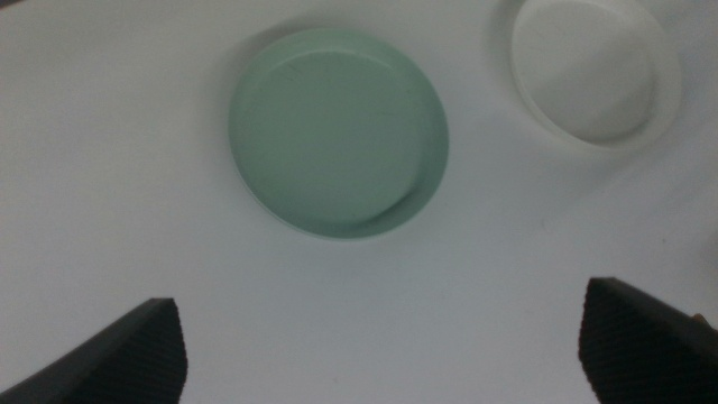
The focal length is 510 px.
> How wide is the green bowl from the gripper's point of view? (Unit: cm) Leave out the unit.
18.9
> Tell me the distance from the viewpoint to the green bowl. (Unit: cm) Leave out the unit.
44.4
